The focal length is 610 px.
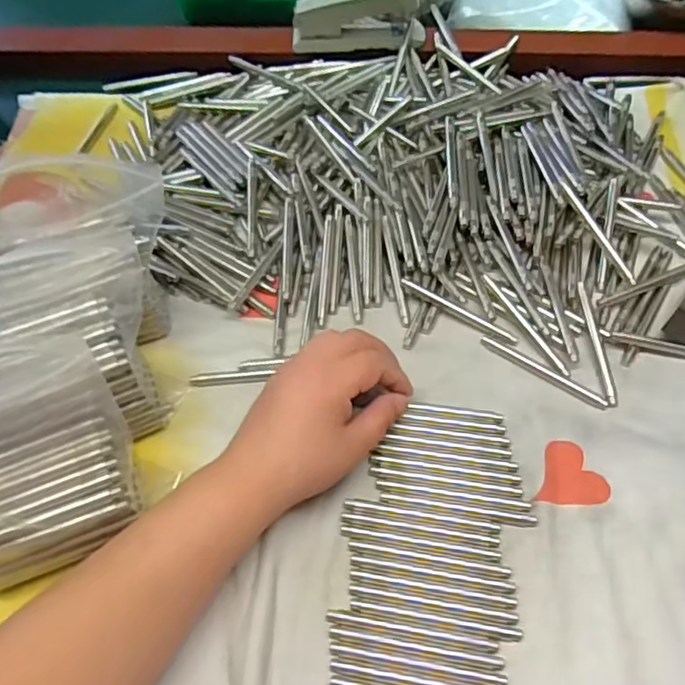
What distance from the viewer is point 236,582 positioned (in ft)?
1.148

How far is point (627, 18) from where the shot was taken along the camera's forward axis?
62.0cm

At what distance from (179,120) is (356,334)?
1.043 ft

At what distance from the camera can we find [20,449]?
0.348 m

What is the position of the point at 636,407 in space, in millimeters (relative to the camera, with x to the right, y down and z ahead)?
(194, 43, 396)

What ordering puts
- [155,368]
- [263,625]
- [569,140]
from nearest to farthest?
[263,625] → [155,368] → [569,140]

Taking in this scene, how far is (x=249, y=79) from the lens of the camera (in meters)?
0.611

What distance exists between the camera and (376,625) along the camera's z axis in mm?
331

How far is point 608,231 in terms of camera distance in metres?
0.465

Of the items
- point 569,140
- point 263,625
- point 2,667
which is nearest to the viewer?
point 2,667

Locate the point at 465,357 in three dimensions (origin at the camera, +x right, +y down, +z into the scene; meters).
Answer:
(0.087, 0.011, 0.429)

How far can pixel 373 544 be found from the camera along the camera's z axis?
0.354 meters

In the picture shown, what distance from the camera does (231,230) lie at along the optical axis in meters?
0.500

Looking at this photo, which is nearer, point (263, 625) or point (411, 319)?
point (263, 625)

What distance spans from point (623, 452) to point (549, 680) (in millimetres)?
144

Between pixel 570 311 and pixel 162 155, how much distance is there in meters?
0.371

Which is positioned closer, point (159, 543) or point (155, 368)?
point (159, 543)

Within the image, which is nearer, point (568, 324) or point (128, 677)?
point (128, 677)

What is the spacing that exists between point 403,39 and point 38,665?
57.1 centimetres

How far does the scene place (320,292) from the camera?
45.7cm

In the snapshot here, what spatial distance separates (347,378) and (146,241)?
0.507ft

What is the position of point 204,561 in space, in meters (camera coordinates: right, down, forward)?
(-0.071, 0.113, 0.313)

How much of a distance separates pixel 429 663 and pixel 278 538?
109 mm
